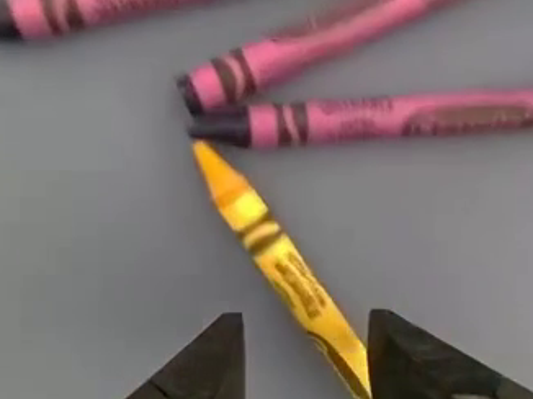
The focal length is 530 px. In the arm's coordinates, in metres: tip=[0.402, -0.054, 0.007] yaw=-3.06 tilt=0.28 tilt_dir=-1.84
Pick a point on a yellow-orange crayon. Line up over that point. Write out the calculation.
Yellow-orange crayon: pixel (280, 264)
Where the gripper would land: (298, 336)
Error right in the picture ≈ -0.005 m
Error up in the picture ≈ 0.015 m
Picture right, in the arm's axes = (cos(yaw), sin(yaw)) = (cos(-3.06), sin(-3.06)) = (-0.997, -0.082)
Picture up, in the arm's axes = (-sin(yaw), cos(yaw)) = (0.082, -0.997)
Move = error right * picture right + error up * picture up = -0.005 * (-0.997, -0.082) + 0.015 * (0.082, -0.997) = (0.006, -0.015) m
Goal = tip + move = (0.402, -0.054) + (0.006, -0.015) = (0.408, -0.069) m
Distance to move = sqrt(0.006^2 + (-0.015)^2) = 0.016 m
Already lined up (within 0.02 m)? 0.016 < 0.02, so yes
